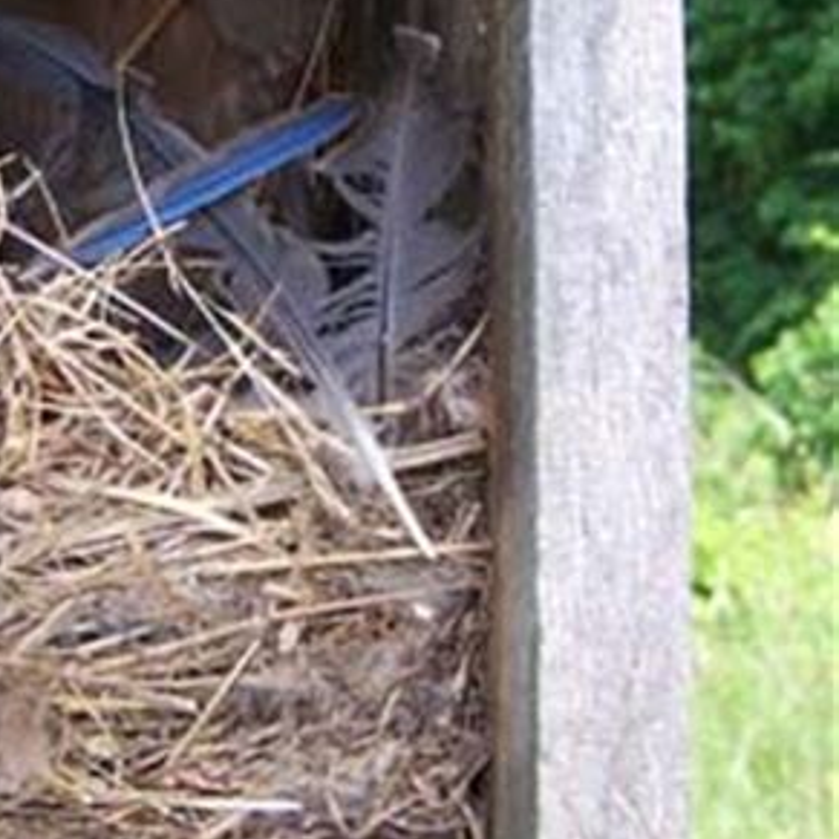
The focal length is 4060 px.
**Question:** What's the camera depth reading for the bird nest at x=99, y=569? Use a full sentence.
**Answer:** The bird nest at x=99, y=569 appears at a camera distance of 63.1cm.

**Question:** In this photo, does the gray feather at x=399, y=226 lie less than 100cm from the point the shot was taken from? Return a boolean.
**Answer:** True

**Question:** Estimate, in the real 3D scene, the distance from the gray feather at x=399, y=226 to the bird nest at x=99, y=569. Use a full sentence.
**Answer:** The actual distance between the gray feather at x=399, y=226 and the bird nest at x=99, y=569 is close to 8.2cm.

